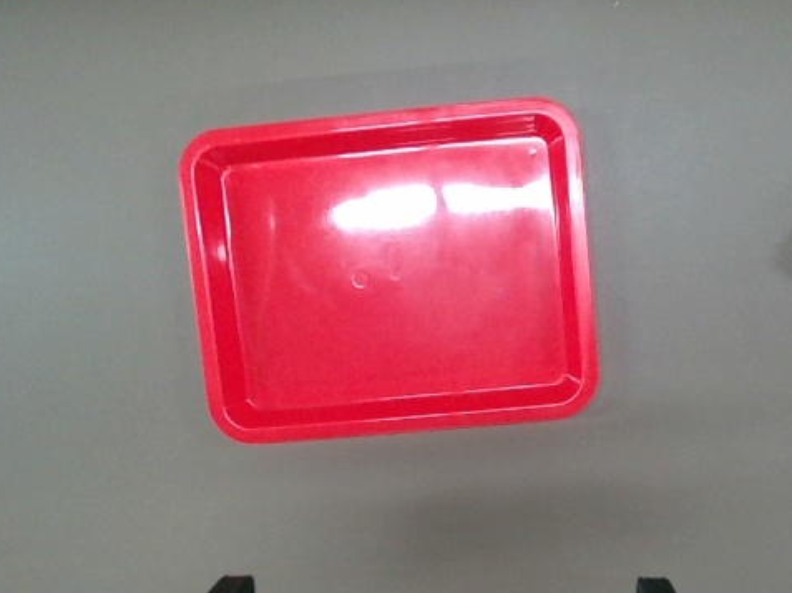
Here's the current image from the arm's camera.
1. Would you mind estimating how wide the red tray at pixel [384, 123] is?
About 32.9 centimetres across.
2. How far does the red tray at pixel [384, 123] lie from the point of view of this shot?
51.4 centimetres or so.
